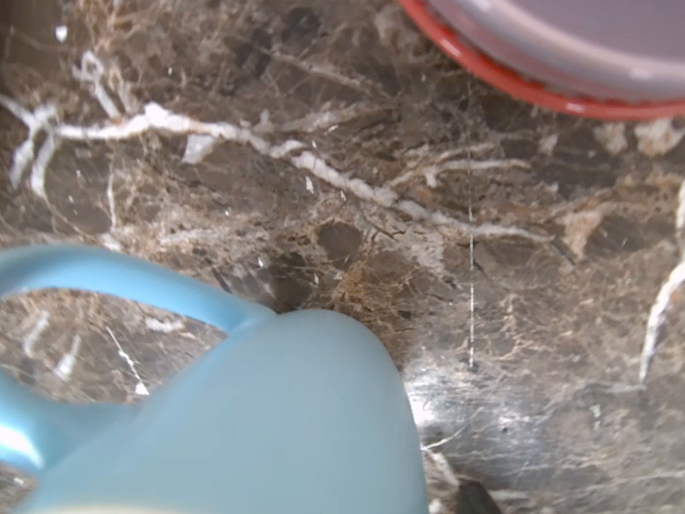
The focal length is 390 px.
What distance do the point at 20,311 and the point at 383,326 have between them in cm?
15.2

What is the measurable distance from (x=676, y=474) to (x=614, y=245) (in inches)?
3.80

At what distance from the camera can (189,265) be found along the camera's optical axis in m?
0.16

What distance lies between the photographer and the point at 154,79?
144 millimetres

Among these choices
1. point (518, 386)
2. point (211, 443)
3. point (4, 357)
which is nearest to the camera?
point (211, 443)

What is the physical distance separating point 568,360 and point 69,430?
150mm

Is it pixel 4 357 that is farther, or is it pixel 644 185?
pixel 4 357

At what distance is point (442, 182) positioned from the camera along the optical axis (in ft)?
0.44

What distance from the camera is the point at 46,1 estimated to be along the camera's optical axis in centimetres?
14.5

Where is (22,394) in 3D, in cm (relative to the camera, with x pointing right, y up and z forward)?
(-4.9, -2.0, 6.3)

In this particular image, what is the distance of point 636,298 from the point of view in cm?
13.0

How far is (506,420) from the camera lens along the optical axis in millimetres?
148

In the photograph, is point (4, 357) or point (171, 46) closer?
point (171, 46)

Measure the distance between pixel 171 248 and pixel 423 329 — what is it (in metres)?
0.10

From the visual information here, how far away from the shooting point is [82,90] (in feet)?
0.49

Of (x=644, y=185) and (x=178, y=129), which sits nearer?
(x=644, y=185)

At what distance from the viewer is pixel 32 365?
0.589 feet

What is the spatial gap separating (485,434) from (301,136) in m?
0.13

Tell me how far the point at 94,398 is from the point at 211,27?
5.93 inches

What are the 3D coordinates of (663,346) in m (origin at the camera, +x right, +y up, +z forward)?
(0.119, -0.031, 0.131)

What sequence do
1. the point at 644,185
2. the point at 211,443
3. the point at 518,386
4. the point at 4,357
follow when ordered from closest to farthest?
the point at 211,443, the point at 644,185, the point at 518,386, the point at 4,357

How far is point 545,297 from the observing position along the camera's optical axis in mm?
135

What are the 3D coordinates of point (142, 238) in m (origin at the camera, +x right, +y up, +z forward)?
(-0.076, 0.006, 0.158)
